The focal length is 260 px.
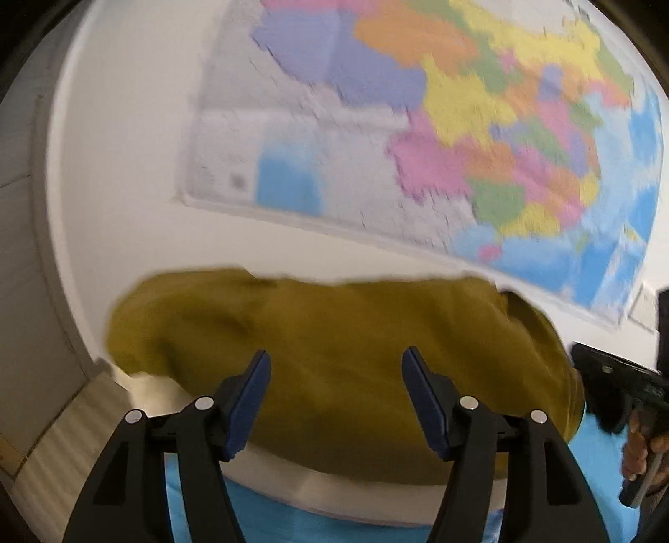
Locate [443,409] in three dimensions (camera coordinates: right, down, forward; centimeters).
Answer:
(3.5, 3.8, 7.0)

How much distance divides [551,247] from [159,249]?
714 millimetres

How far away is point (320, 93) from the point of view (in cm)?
27.4

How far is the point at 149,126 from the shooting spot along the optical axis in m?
0.332

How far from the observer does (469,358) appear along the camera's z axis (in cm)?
18.7

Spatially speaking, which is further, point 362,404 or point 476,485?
point 362,404

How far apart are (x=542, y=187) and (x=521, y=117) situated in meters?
0.105

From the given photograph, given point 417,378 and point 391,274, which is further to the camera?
point 391,274

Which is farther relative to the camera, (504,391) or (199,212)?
(199,212)

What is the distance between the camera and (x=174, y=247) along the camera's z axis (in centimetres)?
43.5

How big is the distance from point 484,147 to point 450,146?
49 mm

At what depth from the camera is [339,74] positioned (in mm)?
256

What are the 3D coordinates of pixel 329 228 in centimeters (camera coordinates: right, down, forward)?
(-0.6, -8.6, 36.2)

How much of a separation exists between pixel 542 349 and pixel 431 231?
0.696 feet

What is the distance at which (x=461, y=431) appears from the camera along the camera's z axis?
0.063m

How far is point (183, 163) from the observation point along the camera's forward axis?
13.96 inches

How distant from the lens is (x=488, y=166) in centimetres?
27.1

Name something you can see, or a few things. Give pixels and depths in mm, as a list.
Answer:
- coloured wall map (460, 125): 256 mm
- mustard-yellow garment (335, 359): 202 mm
